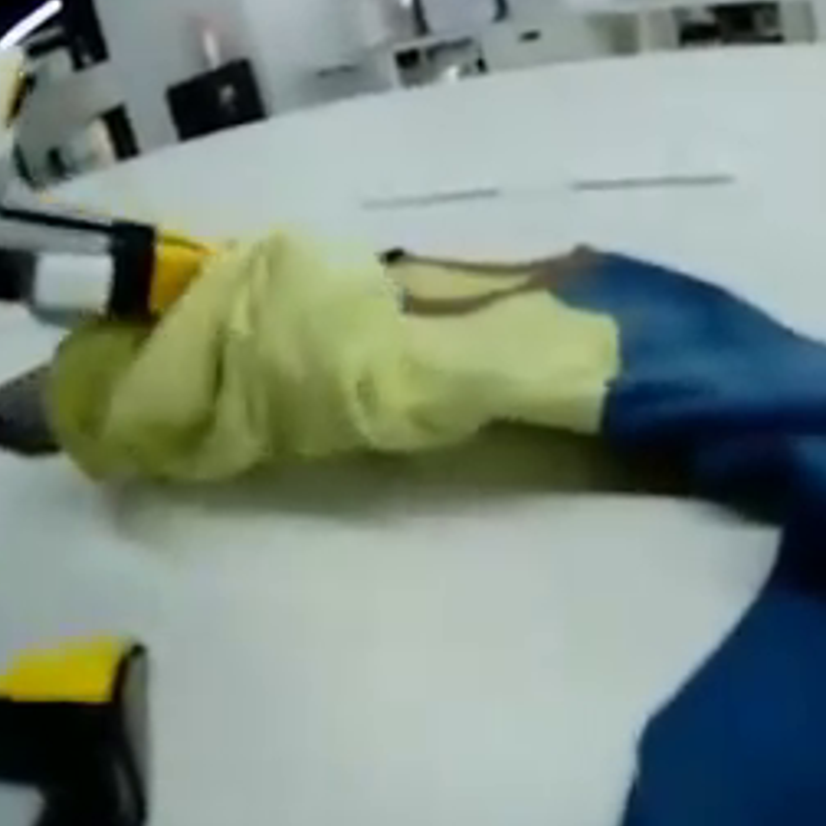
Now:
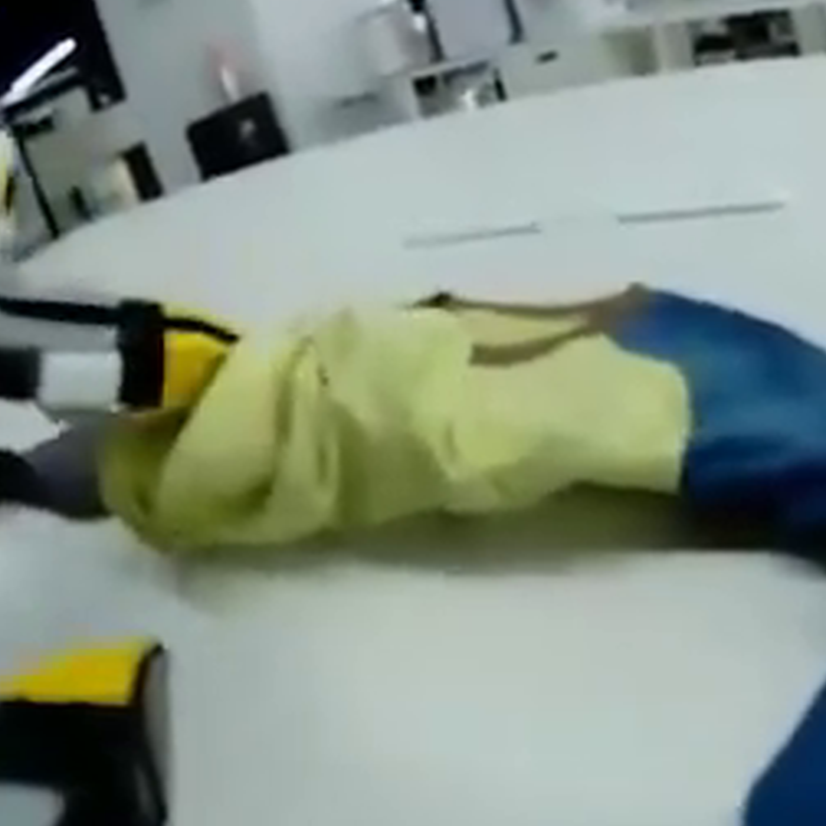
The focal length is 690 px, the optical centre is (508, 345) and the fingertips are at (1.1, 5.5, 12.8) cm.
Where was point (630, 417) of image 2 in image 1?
[558, 361]
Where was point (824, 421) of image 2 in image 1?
[752, 373]
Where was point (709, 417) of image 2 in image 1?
[636, 364]
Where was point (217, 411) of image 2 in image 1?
[160, 346]
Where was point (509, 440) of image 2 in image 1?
[435, 380]
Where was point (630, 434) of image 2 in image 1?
[555, 376]
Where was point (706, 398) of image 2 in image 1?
[636, 347]
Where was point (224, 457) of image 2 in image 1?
[168, 392]
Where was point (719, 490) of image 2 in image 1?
[638, 432]
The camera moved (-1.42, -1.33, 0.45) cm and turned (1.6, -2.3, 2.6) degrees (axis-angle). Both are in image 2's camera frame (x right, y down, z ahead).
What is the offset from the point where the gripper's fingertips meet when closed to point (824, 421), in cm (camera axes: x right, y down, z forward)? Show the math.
Match in image 1: (752, 373)
Lens distortion: too large to triangulate
Depth by eye ≈ 21.1 cm
Right of the camera ≈ 10.4 cm
Down from the camera ≈ 2.5 cm
Offset = (right, down, depth) - fingertips = (10.4, 2.5, 21.1) - (1.1, 5.5, 12.8) = (9.3, -3.0, 8.3) cm
Between the fingers? no
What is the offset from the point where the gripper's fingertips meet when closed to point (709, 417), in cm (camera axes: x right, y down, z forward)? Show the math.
Match in image 1: (636, 364)
Lens distortion: too large to triangulate
Depth by eye ≈ 23.6 cm
Right of the camera ≈ 7.1 cm
Down from the camera ≈ 2.6 cm
Offset = (right, down, depth) - fingertips = (7.1, 2.6, 23.6) - (1.1, 5.5, 12.8) = (6.0, -2.9, 10.8) cm
Between the fingers? no
